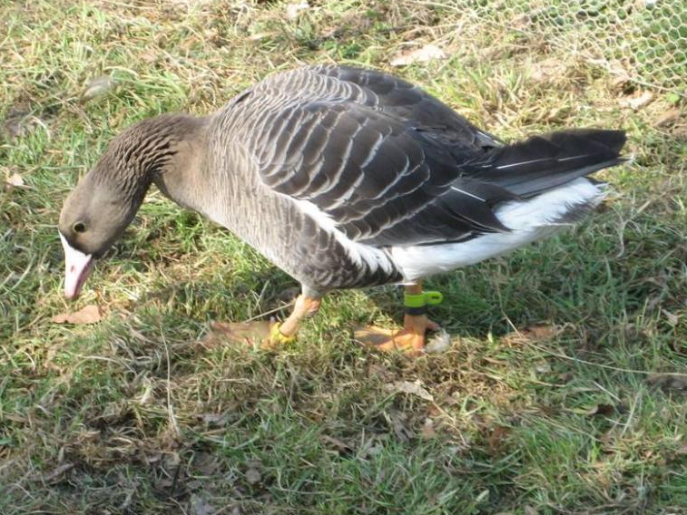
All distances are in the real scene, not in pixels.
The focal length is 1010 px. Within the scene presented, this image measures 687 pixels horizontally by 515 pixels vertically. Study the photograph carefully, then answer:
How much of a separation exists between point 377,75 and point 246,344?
1.44 meters

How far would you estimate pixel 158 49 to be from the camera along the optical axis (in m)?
6.58

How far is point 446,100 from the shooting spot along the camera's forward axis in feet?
20.1

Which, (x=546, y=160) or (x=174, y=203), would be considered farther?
(x=174, y=203)

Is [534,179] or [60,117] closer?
[534,179]

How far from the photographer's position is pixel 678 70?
20.0 ft

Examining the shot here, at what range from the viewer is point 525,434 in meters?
4.33

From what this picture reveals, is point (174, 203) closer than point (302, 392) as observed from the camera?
No

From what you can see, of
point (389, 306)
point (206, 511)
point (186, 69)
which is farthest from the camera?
point (186, 69)

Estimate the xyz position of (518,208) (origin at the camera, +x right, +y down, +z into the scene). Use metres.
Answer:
(0.76, -0.21, 4.33)

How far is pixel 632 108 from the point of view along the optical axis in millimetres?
6070

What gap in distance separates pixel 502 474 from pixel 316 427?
0.83 meters

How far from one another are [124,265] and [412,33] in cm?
267

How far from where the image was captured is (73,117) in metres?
6.14

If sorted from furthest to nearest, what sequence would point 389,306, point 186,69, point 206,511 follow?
point 186,69, point 389,306, point 206,511

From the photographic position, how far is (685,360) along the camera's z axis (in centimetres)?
468

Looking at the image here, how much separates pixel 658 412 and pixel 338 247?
1554mm

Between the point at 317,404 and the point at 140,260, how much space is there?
1.41m

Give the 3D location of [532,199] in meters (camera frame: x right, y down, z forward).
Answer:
(0.81, -0.25, 4.31)

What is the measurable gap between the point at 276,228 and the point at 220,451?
1.00 metres

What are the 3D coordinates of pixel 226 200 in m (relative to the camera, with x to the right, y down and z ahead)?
(-0.54, -0.26, 4.62)

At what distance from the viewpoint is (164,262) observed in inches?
214

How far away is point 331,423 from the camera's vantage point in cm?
449
